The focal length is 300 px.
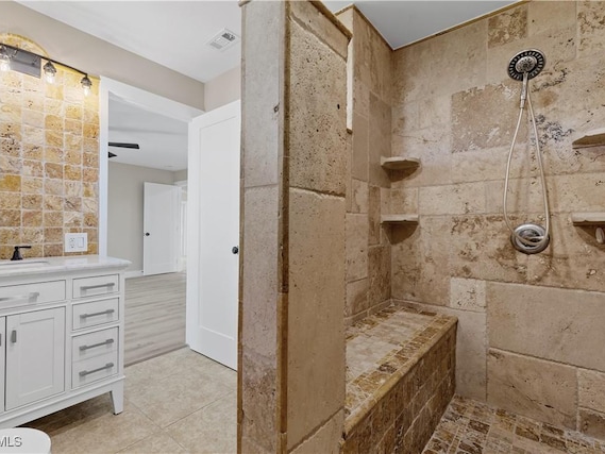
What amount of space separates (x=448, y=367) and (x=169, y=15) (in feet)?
9.59

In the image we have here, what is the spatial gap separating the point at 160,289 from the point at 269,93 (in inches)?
205

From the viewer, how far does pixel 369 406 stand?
104 cm

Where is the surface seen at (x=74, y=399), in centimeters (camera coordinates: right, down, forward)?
(-128, 97, 160)

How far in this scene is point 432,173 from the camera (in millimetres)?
2125

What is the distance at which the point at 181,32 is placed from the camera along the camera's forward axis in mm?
2121

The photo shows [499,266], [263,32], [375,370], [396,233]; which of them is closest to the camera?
[263,32]

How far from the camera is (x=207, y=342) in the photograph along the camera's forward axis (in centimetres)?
261

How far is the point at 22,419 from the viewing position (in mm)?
1413

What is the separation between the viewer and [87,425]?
168 centimetres

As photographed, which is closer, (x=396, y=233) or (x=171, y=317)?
(x=396, y=233)

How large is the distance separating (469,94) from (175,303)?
4234 mm

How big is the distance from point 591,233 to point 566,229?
0.34ft

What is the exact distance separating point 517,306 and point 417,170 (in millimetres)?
1056

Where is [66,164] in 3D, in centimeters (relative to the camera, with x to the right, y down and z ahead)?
(-166, -44, 200)

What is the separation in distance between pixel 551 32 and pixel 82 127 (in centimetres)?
306

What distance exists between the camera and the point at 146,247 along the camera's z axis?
6366 millimetres

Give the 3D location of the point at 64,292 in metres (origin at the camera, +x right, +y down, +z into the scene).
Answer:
(-1.30, 0.36, 1.55)

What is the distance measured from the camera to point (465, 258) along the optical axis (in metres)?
2.01

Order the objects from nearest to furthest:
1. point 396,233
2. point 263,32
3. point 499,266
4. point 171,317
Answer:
point 263,32, point 499,266, point 396,233, point 171,317

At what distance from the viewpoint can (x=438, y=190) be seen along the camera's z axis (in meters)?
2.10

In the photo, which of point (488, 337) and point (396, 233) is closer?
point (488, 337)

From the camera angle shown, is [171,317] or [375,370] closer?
[375,370]
